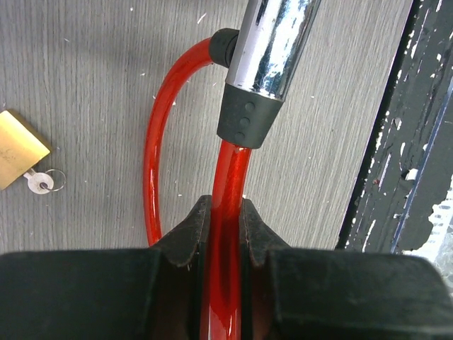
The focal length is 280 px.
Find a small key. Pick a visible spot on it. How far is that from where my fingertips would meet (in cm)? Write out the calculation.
Where the fingertips would meet: pixel (222, 203), depth ≈ 14.9 cm
Small key: pixel (39, 182), depth ≈ 21.1 cm
Forward = object depth − fingertip depth = 21.1 − 14.9 = 6.2 cm
Right of the fingertips ≈ -14.1 cm
Down from the fingertips ≈ -0.9 cm
Distance = √(forward² + right² + down²) = √(6.2² + (-14.1)² + (-0.9)²) = 15.4 cm
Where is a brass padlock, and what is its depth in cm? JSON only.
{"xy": [24, 146], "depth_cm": 19.7}
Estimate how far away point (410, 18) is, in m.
0.241
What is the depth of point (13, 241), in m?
0.230
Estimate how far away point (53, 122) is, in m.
0.210
